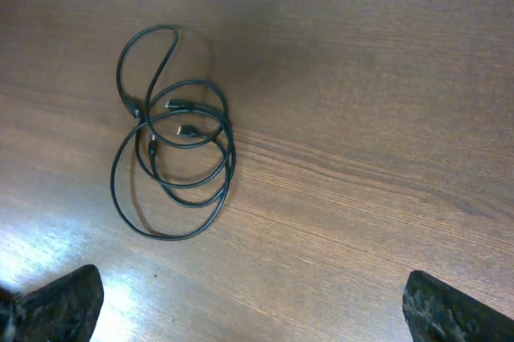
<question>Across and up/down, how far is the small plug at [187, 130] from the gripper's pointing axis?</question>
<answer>10.1 centimetres left, then 6.1 centimetres down.</answer>
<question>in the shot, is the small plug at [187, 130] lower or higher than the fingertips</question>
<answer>Higher.</answer>
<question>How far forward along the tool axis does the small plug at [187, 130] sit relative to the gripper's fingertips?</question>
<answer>36.0 centimetres.</answer>
